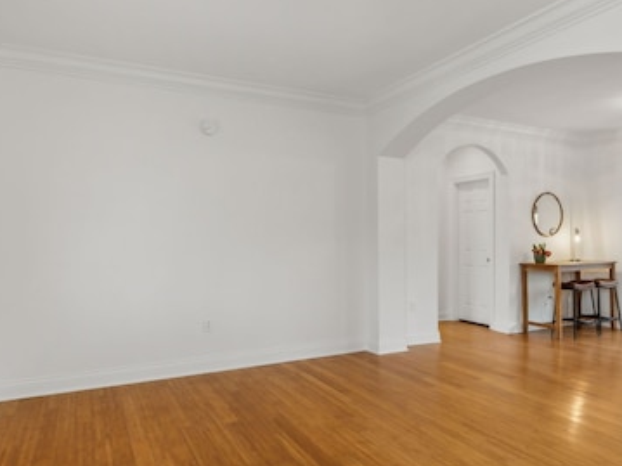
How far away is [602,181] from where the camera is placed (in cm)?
672

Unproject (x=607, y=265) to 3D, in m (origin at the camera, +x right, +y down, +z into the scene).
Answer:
(4.06, 0.45, 6.31)

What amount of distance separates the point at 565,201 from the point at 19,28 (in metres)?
6.70

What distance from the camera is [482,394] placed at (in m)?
3.75

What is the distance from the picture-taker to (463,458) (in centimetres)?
266

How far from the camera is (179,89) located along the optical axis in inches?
183

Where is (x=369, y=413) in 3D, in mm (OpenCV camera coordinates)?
(434, 1304, 3435)

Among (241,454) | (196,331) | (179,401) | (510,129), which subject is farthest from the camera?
(510,129)

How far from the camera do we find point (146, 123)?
14.8ft

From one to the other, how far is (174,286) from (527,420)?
318 centimetres

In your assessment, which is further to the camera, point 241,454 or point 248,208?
point 248,208

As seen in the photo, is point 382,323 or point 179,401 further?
point 382,323

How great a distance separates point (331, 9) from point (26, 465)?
3305mm

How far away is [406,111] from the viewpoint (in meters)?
4.76

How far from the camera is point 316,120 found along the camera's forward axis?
5.28 m

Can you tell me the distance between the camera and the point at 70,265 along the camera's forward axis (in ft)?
13.9

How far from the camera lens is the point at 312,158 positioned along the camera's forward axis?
525cm

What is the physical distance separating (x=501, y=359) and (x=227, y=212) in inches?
124

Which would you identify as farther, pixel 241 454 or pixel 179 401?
pixel 179 401

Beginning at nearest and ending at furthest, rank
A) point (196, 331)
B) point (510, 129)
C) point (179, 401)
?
point (179, 401) < point (196, 331) < point (510, 129)

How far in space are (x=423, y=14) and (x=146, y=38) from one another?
6.78 ft

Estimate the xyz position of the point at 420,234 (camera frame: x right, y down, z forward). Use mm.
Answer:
(1318, 26, 5696)

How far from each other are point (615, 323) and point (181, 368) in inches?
227
